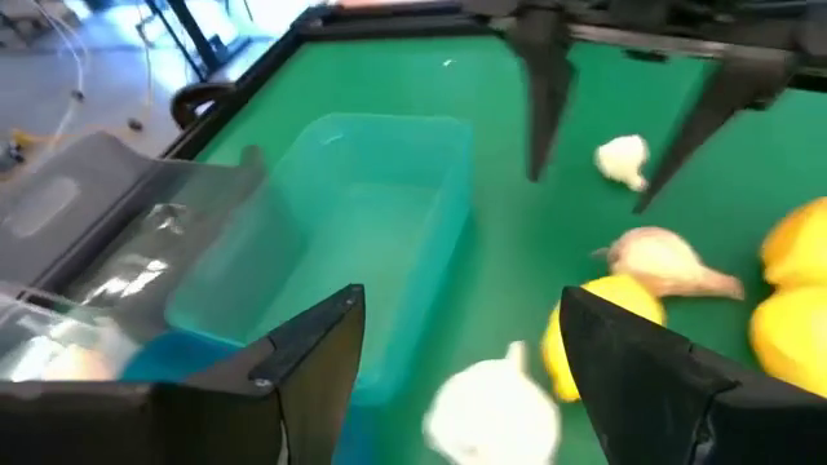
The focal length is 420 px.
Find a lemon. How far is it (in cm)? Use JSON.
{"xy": [615, 288], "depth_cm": 20.8}
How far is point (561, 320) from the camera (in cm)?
9.7
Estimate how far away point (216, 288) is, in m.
0.250
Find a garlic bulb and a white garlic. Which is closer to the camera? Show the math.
Garlic bulb: at (653, 256), depth ≈ 22.4 cm
White garlic: at (492, 417), depth ≈ 17.4 cm
Compare the depths: 17.4 < 22.4
Closer: white garlic
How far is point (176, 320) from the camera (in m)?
0.224
